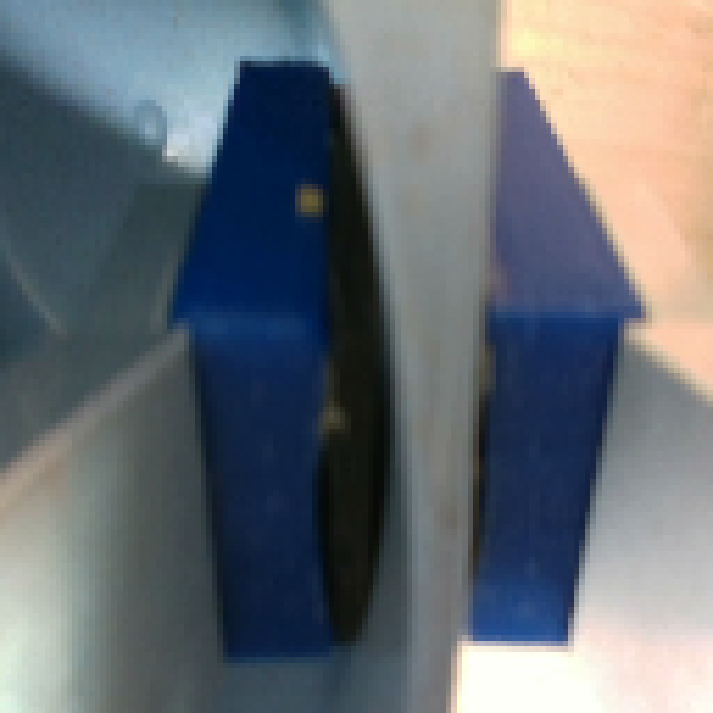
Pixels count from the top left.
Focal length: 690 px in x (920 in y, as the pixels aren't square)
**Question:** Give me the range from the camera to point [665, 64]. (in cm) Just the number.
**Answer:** 27.5

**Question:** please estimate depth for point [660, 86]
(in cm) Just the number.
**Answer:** 27.7

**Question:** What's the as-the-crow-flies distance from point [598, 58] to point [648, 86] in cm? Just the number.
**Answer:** 3.0

